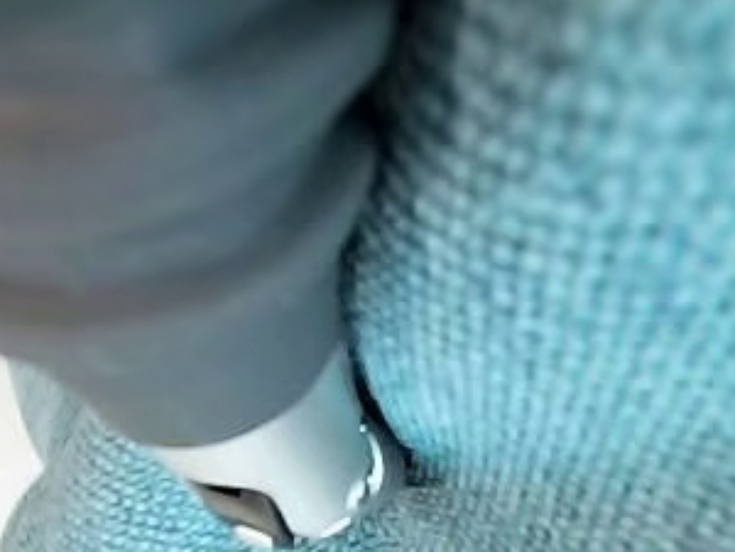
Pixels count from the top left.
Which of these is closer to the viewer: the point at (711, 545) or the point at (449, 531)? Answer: The point at (711, 545)
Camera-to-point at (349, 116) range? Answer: 0.080 m
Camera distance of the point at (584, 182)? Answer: 0.070 m
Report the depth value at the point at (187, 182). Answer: 0.065 m
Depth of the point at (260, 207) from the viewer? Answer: 0.072 m
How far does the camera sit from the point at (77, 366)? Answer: 0.076 m
